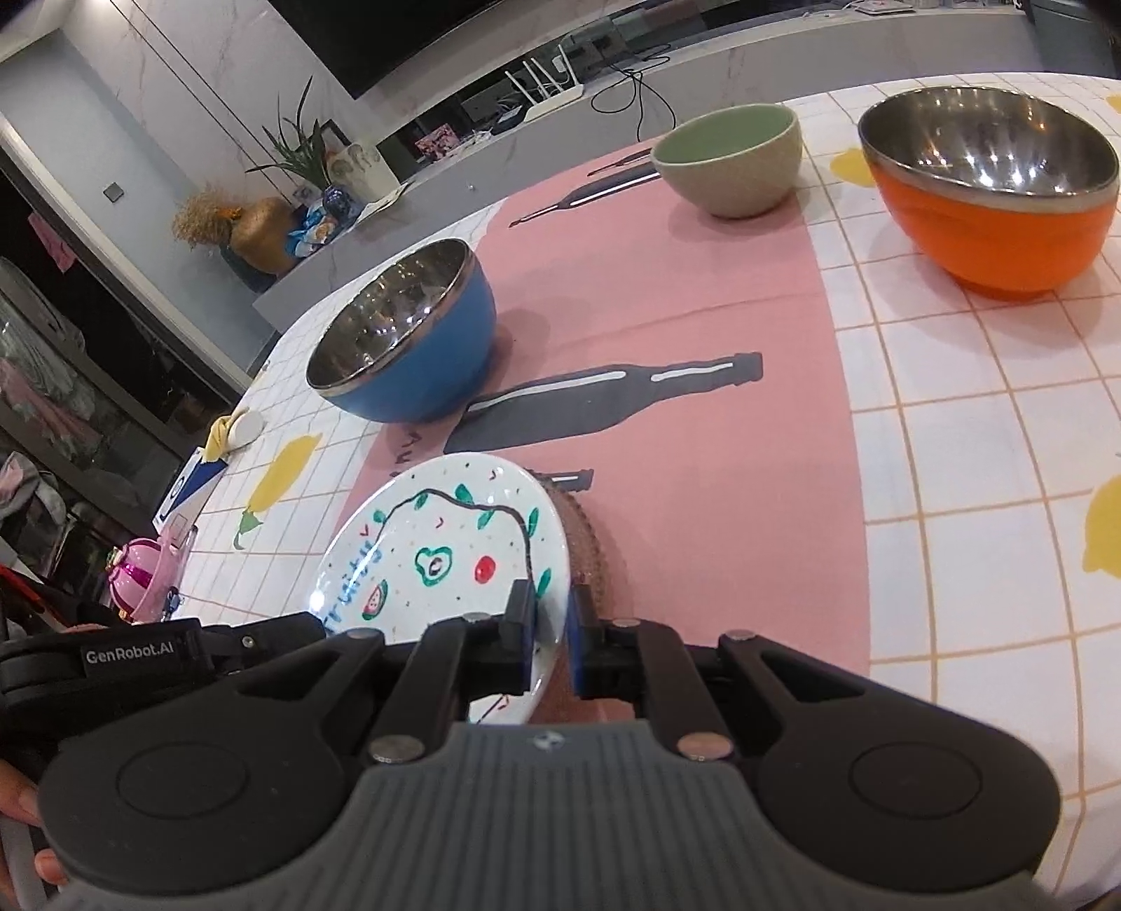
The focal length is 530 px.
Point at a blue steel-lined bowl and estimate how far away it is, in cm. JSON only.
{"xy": [403, 355], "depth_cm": 25.4}
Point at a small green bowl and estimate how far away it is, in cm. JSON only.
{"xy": [733, 162], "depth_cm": 23.2}
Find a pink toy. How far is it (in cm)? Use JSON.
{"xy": [146, 570], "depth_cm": 39.8}
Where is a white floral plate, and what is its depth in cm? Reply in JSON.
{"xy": [438, 545], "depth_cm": 20.1}
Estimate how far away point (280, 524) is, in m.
0.360
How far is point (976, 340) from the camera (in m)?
0.157
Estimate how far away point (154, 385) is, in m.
2.139
